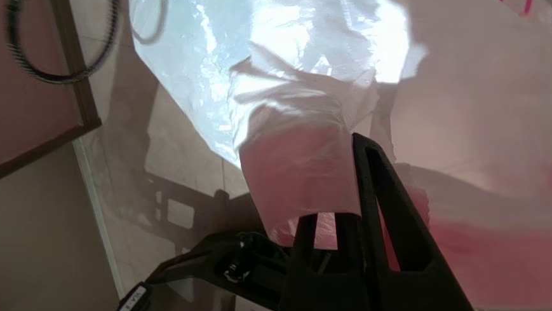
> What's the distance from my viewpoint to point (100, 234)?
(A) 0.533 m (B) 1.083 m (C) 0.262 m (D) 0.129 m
(B) 1.083 m
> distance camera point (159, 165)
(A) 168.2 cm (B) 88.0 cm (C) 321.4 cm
(B) 88.0 cm
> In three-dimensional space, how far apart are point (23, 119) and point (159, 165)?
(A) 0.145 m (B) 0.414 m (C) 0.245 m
(C) 0.245 m
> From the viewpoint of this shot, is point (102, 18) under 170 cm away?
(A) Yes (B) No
(A) Yes
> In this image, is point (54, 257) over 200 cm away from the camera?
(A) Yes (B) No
(B) No
